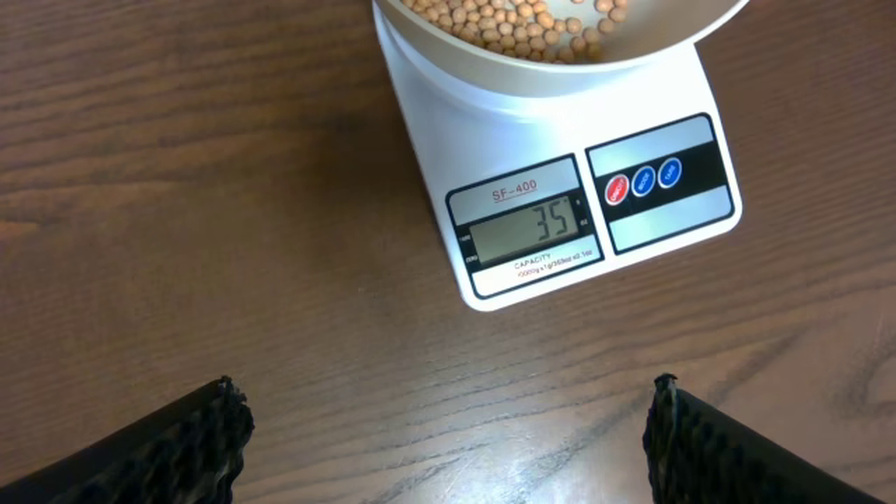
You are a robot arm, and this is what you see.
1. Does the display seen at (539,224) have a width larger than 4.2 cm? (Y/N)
N
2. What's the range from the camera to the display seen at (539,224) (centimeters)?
22.3 cm.
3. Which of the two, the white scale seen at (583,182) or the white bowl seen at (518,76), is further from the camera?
The white scale.
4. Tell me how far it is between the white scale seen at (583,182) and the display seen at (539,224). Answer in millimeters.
Approximately 30 mm.
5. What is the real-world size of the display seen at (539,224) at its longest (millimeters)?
Approximately 51 mm.
